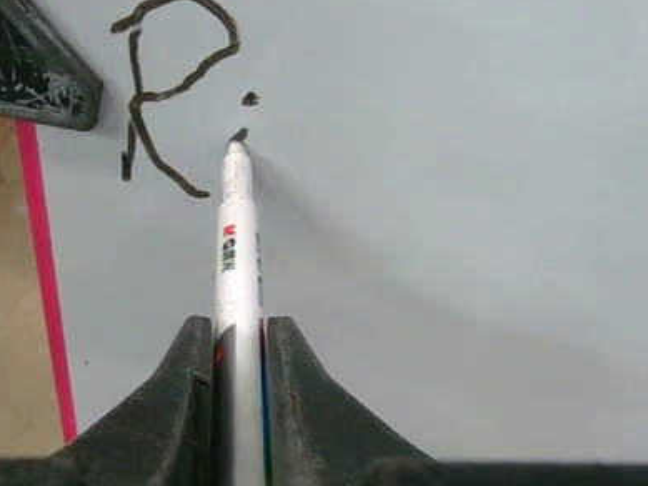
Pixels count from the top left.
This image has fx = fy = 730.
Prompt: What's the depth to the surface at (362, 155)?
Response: 7.9 in

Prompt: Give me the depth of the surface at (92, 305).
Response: 9.2 in

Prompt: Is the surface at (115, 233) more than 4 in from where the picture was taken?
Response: yes

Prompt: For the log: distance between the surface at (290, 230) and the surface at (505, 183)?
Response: 2.4 in

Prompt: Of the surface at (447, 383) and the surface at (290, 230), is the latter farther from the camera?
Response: no

